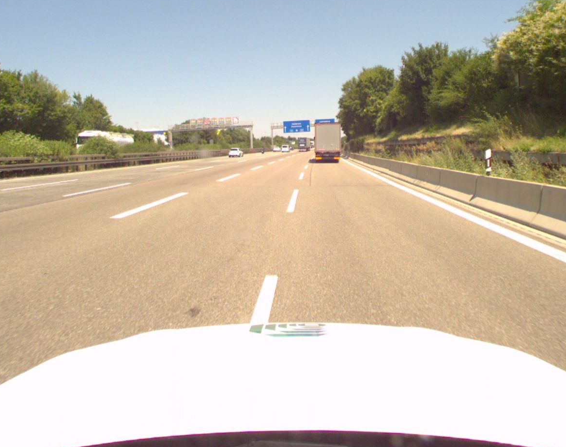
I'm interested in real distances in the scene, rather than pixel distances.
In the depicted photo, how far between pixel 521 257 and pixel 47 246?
286 inches

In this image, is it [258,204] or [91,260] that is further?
[258,204]

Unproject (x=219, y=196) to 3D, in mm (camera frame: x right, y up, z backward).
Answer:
(-2101, 929, -15528)

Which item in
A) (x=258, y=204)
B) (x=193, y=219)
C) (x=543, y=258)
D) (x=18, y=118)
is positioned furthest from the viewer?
(x=18, y=118)

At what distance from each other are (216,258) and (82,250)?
7.54 ft

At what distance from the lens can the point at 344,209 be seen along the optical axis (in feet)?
39.9

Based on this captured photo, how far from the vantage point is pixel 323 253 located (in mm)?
7140

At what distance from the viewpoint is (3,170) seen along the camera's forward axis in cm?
2449

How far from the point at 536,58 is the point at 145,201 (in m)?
12.6

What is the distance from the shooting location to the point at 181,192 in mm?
17131

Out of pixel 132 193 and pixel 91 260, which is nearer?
pixel 91 260

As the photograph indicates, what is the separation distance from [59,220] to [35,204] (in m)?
3.94

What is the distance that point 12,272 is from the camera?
6.17 meters

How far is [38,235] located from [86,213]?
302cm

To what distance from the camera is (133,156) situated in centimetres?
4296

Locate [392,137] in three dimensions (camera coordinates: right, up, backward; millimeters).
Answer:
(8998, 7076, -37884)

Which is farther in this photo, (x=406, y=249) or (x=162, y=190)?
(x=162, y=190)

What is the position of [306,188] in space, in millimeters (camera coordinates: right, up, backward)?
(885, 1381, -18177)

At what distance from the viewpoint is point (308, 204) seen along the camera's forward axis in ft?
43.1

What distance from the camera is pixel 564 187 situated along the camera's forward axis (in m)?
8.36

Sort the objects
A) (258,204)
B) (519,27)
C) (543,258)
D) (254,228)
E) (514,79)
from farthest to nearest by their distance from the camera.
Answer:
(514,79), (519,27), (258,204), (254,228), (543,258)

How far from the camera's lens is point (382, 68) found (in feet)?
184

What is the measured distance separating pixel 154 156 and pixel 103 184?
1118 inches
